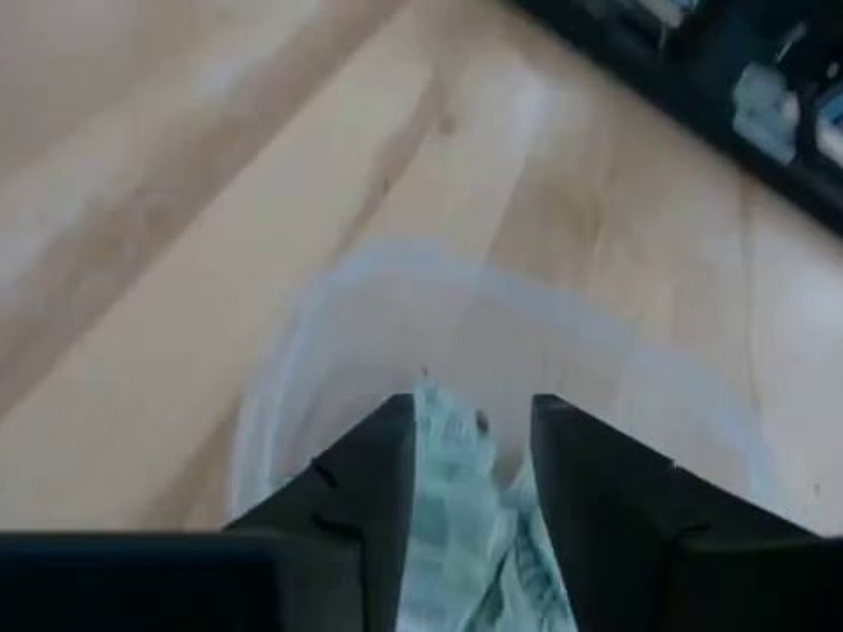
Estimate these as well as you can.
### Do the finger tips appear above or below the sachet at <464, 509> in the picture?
above

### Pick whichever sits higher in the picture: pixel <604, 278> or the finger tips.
pixel <604, 278>

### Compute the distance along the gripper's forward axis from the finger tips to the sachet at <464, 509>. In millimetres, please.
approximately 34 mm

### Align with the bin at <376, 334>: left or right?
left

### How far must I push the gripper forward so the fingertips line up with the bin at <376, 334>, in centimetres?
approximately 7.6 cm

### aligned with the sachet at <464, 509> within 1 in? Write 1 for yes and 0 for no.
0

